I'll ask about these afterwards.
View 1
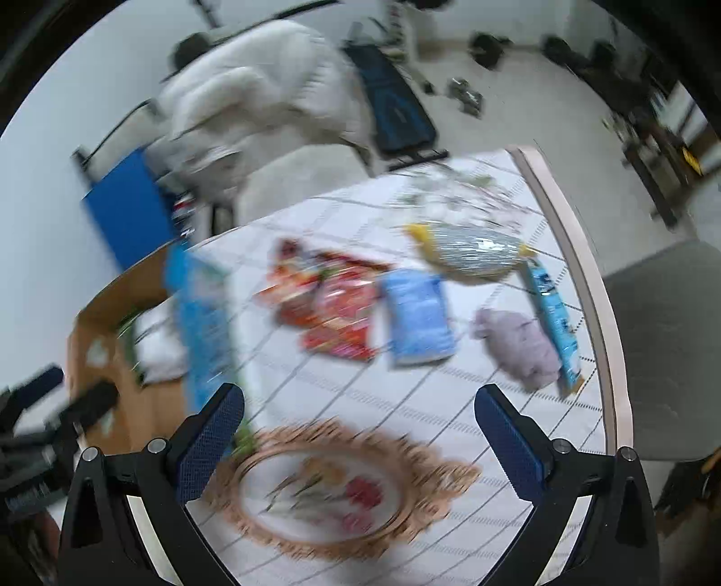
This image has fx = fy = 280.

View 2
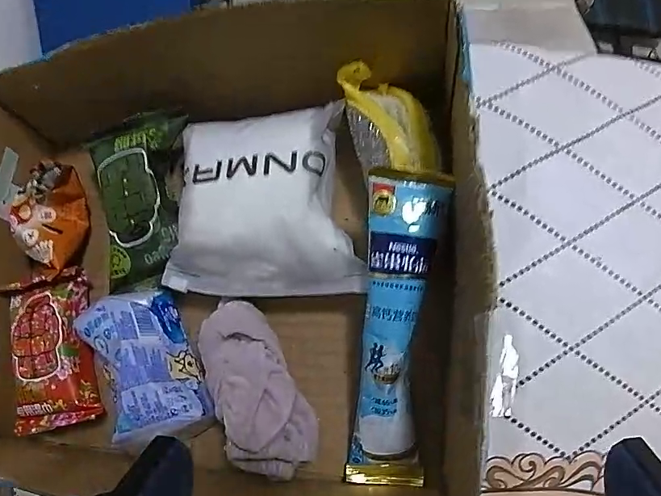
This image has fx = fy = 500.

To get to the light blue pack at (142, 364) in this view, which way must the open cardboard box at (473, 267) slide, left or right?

Left

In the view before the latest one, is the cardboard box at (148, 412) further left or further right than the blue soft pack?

Left

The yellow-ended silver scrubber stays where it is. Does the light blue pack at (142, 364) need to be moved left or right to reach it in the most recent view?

Right

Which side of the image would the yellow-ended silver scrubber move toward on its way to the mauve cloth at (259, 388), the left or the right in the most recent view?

Left

